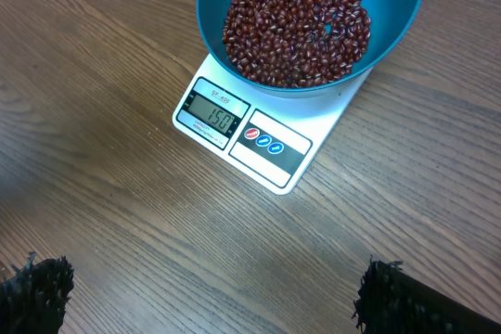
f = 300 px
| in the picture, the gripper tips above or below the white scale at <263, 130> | Below |
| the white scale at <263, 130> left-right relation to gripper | Right |
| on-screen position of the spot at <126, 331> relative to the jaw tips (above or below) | Below |
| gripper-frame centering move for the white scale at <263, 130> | Right: 4.4 centimeters / down: 2.3 centimeters |
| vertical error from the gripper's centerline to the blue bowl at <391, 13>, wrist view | Up: 8.3 centimeters |
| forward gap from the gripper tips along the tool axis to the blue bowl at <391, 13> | 20.1 centimeters |
